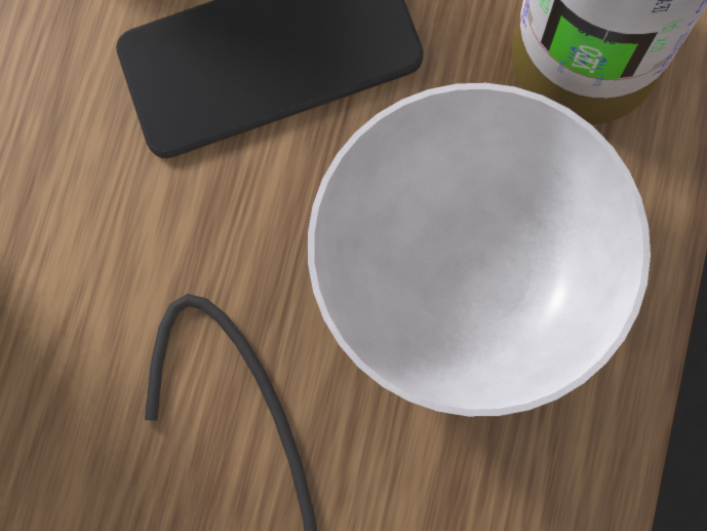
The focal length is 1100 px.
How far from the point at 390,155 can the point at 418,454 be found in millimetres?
145

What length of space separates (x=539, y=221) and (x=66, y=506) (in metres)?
0.271

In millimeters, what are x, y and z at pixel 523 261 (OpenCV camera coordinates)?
(84, -2, 544)

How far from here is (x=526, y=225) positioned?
54.6cm

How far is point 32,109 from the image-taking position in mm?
574

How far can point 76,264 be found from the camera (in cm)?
55.7

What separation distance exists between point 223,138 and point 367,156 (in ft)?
0.281

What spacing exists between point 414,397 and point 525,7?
186 millimetres

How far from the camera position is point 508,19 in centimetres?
57.3

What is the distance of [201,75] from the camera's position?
0.565 metres

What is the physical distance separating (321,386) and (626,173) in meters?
0.176

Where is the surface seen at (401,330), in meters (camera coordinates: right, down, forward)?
(0.023, 0.031, 0.533)

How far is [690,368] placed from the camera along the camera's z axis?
1372 millimetres

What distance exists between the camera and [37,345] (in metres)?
0.549

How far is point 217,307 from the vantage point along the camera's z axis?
54.5 cm

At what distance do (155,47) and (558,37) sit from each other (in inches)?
8.34

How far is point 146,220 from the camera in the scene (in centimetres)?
56.0

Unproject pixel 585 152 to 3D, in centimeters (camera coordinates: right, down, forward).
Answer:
(10.7, -5.2, 51.2)
